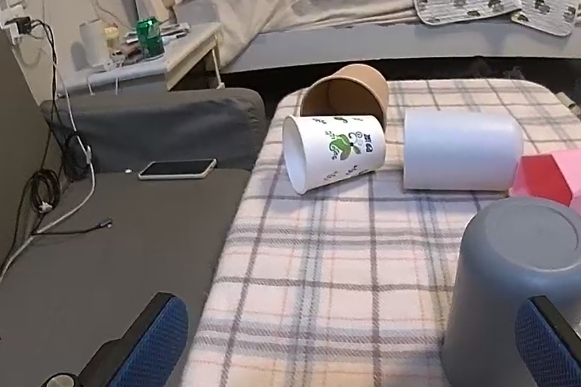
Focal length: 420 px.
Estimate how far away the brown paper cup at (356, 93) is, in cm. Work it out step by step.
Actual size ≈ 7.9 cm
Endpoints: (311, 85), (388, 100)
Size in the image = √((388 - 311)² + (100 - 85)²) = 78 px
Depth = focal length · actual size / size in the image = 420 · 7.9 / 78 = 42.5 cm
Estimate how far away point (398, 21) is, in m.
1.401
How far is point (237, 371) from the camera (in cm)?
22.9
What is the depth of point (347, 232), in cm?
33.2
